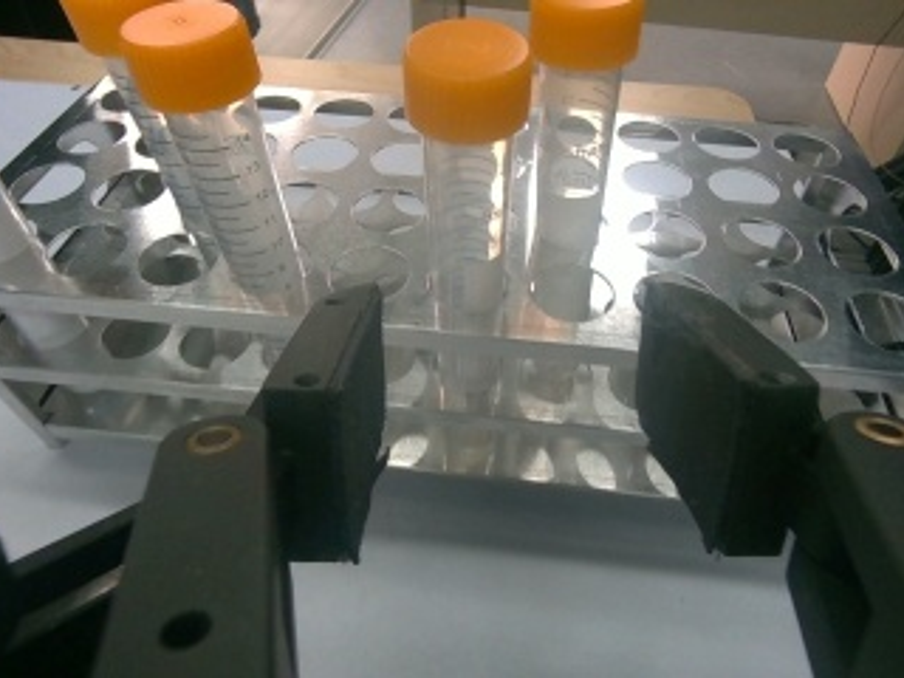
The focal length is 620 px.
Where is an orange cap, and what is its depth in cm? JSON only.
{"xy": [467, 60], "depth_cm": 9.4}
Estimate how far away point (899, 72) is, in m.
1.47
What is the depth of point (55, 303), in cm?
13.9
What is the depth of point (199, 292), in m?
0.14
